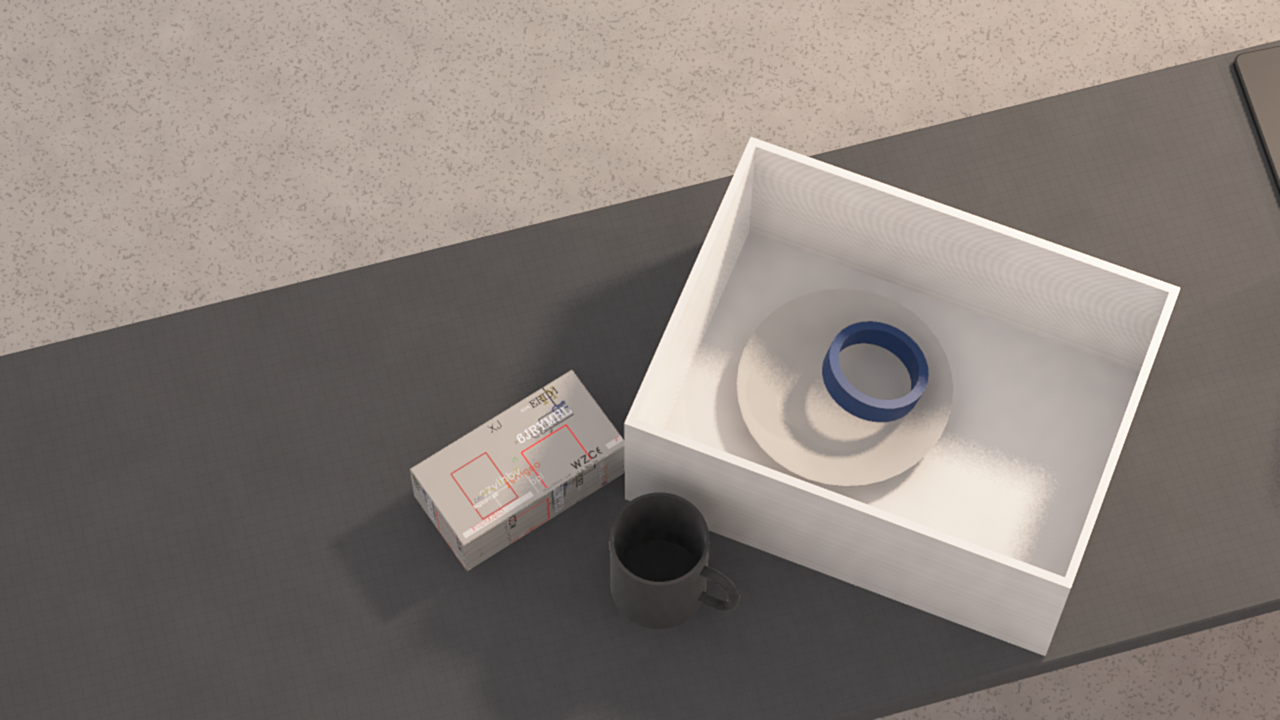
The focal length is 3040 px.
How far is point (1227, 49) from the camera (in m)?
3.719
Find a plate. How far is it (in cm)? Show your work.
Pixel: (806, 407)
Opposite edges: (737, 387), (952, 387)
Apparent size = 952 - 737 = 215 px
True size ≈ 19.6 cm
Depth = focal length * true size / apparent size = 3040 * 19.6 / 215 = 277.1 cm
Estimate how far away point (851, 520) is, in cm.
257.8
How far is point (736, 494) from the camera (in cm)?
262.7
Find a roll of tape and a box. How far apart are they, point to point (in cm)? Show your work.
Roll of tape: at (890, 343), depth ≈ 277.5 cm
Box: at (519, 470), depth ≈ 268.1 cm
Offset in the image plane ≈ 35.4 cm
Depth offset = 277.5 - 268.1 = 9.4 cm
Straight-line distance = sqrt(offset in the image plane^2 + depth offset^2) = sqrt(35.4^2 + 9.4^2) = 36.6 cm
